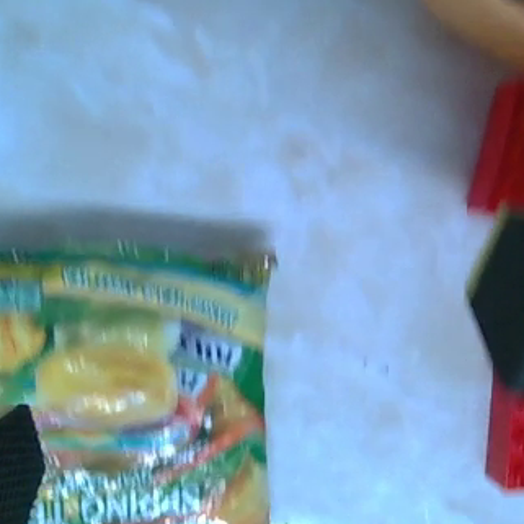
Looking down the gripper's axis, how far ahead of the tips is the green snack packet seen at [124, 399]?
roughly 11.8 cm

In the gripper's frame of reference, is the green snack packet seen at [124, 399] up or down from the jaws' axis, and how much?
down: 10.1 cm

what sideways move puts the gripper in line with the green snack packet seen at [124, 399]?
left: 7.8 cm

